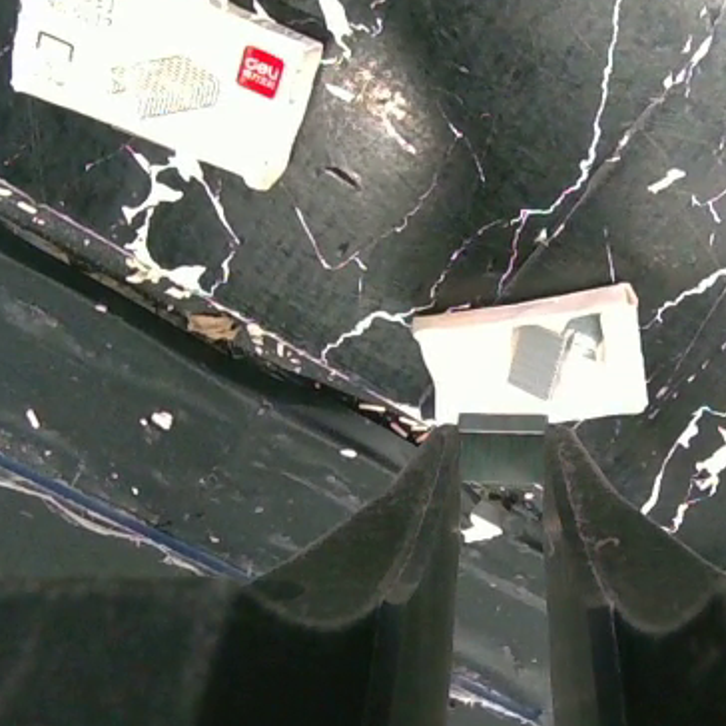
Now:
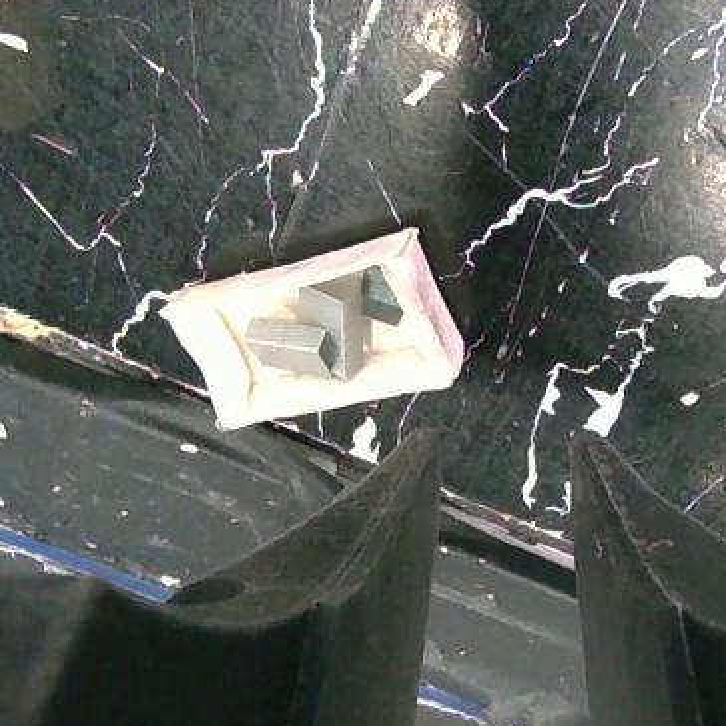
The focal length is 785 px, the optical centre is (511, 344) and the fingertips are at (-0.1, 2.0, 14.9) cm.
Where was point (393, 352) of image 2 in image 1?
[590, 382]
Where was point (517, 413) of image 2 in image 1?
[658, 444]
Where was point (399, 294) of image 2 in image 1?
[607, 336]
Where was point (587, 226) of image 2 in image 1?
out of view
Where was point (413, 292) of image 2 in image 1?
[620, 336]
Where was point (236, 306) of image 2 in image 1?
[474, 331]
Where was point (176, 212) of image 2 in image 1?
[427, 248]
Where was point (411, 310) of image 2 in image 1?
[614, 350]
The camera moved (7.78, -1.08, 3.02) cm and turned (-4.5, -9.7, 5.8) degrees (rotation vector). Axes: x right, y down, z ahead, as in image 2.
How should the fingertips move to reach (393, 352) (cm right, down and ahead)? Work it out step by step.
In image 1: (590, 382)
Lens distortion: small
With the camera's turn undone = (590, 382) rotated by (4.5, 9.7, -5.8) degrees = (728, 305)
Disparity in x = 728 - 393 = 335 px
Pixels from centre = 728 - 511 = 217 px
Depth = (focal length * move right - pixels from centre * move ahead) / disparity = (785 * 7.78 - 217 * 3.02) / 335 = (6107.3 - 655.34) / 335 = 5451.96 / 335 = 16.3 cm
Right of the camera = (x - centre x) * depth / focal length = (393 - 511) * 16.3 / 785 = -2.5 cm
Down from the camera = (y - centre y) * depth / focal length = (352 - 344) * 16.3 / 785 = 0.2 cm
Offset = (right, down, depth) - fingertips = (-2.5, 0.2, 16.3) - (-0.1, 2.0, 14.9) = (-2.4, -1.8, 1.4) cm
Is that point where the fingertips would close? no
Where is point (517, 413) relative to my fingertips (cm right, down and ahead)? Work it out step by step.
In image 1: (658, 444)
Lens distortion: small
With the camera's turn undone = (658, 444) rotated by (4.5, 9.7, -5.8) degrees = (807, 362)
Disparity in x = 807 - 517 = 290 px
Pixels from centre = 807 - 511 = 296 px
Depth = (focal length * move right - pixels from centre * move ahead) / disparity = (785 * 7.78 - 296 * 3.02) / 290 = (6107.3 - 893.92) / 290 = 5213.38 / 290 = 18.0 cm
Right of the camera = (x - centre x) * depth / focal length = (517 - 511) * 18.0 / 785 = 0.1 cm
Down from the camera = (y - centre y) * depth / focal length = (413 - 344) * 18.0 / 785 = 1.6 cm
Offset = (right, down, depth) - fingertips = (0.1, 1.6, 18.0) - (-0.1, 2.0, 14.9) = (0.2, -0.4, 3.1) cm
Is that point where the fingertips would close? no
